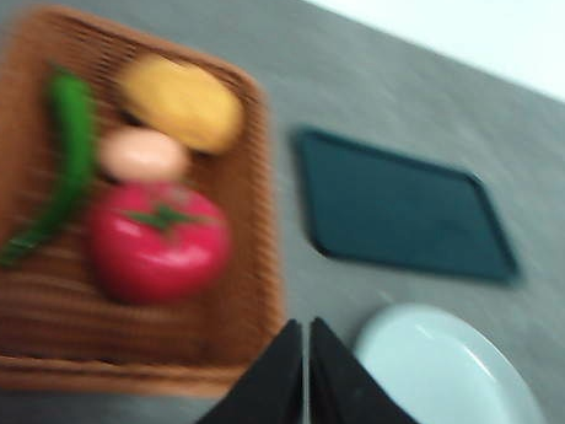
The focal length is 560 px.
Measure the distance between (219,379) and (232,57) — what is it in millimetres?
400

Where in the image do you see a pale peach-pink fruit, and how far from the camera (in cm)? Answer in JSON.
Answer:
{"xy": [143, 154], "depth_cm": 40.5}

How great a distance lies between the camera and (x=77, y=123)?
400 millimetres

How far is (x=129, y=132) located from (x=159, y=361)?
0.550ft

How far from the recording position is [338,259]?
0.497m

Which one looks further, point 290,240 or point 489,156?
point 489,156

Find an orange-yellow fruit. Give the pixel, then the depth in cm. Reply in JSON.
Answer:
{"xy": [181, 103], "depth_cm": 42.8}

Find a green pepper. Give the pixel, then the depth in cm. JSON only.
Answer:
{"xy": [64, 168], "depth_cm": 38.3}

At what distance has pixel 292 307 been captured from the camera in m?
0.442

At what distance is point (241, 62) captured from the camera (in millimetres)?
614

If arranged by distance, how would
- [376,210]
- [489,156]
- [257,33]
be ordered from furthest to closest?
[489,156] → [257,33] → [376,210]

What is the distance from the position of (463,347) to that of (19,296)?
0.355 meters

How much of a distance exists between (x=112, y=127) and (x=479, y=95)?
61.9cm

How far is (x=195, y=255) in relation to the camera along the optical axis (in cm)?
34.0

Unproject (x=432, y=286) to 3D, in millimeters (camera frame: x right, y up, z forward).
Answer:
(145, -72, 534)

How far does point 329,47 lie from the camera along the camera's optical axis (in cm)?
73.2

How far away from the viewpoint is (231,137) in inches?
18.17

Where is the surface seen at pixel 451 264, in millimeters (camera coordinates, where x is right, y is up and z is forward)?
(172, -54, 562)

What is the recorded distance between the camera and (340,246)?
501 mm

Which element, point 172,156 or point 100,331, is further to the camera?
point 172,156
